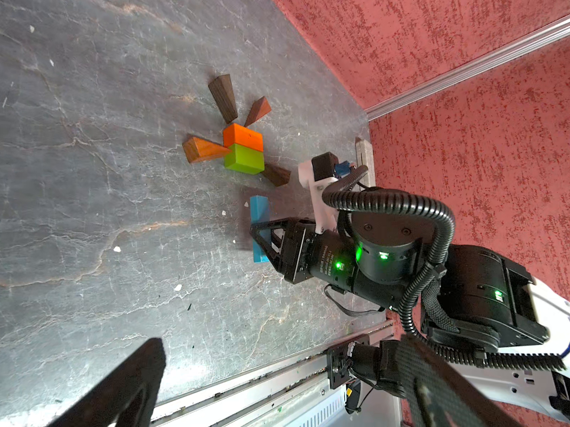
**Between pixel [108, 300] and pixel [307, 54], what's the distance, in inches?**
26.6

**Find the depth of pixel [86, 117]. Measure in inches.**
9.7

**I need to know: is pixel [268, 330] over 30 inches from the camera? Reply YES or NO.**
NO

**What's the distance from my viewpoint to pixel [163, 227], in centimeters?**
29.0

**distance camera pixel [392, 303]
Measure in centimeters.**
23.1

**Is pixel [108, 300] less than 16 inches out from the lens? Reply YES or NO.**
YES

